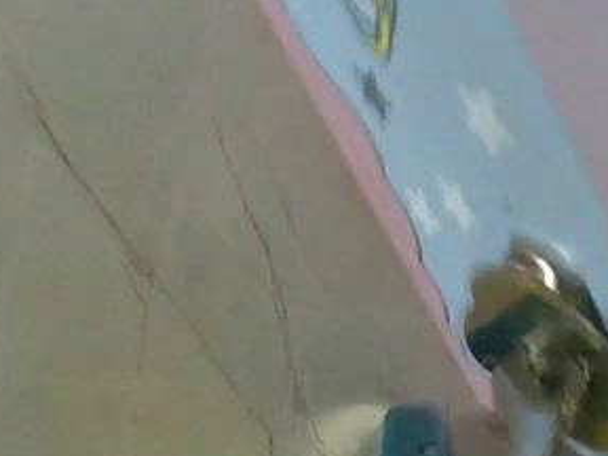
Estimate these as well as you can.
Q: Could you work out the distance between point (x=28, y=311) and point (x=450, y=357), in meters? Just the number.
A: 0.057
Q: Could you estimate how far point (x=450, y=357) is from the camera, in meters? Just the number.
A: 0.119
Q: Tell me how far into the scene point (x=28, y=311) sits, measured from the camera. In meters, please. Just the number.
A: 0.103
Q: What is the direct line distance between point (x=74, y=233) and point (x=326, y=148), in meters? Just the number.
A: 0.033
Q: Now find how far point (x=115, y=404) is from point (x=406, y=364). In meters, please. Just the number.
A: 0.040
Q: Where along the depth axis is point (x=326, y=148), counting from the camera, in meters? Just the number.
A: 0.110
